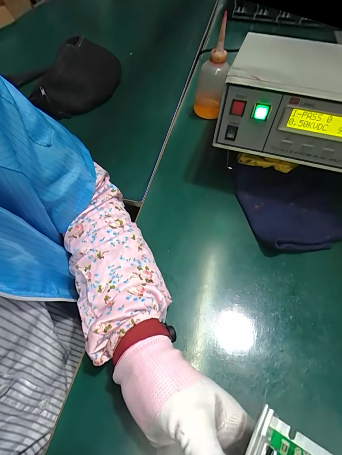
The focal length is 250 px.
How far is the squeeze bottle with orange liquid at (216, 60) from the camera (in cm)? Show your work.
Opposite edges: (226, 10), (200, 117)
Actual span ≈ 21.6 cm
Span in pixels = √((226 - 200)² + (117 - 10)²) = 110 px
Depth = focal length × actual span / span in pixels = 250 × 21.6 / 110 = 49.1 cm
